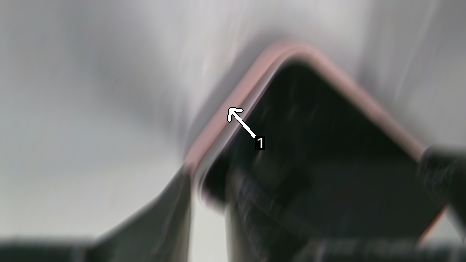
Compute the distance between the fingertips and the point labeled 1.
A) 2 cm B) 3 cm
B) 3 cm
